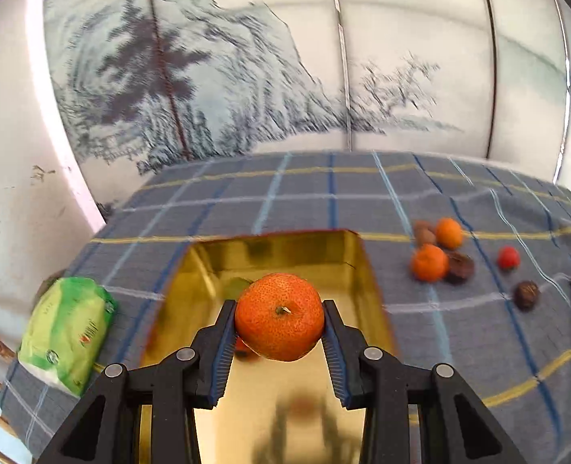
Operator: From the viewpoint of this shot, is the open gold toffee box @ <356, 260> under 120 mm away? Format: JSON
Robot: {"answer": false}
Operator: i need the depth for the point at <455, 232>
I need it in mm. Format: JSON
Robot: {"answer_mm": 254}
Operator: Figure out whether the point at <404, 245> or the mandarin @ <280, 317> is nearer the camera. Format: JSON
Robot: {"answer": "mandarin @ <280, 317>"}
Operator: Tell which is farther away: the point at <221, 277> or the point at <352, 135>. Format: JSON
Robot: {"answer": "point at <352, 135>"}
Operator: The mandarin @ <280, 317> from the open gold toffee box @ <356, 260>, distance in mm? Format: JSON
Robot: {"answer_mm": 169}
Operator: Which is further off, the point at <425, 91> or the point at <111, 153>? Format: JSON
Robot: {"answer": "point at <111, 153>"}
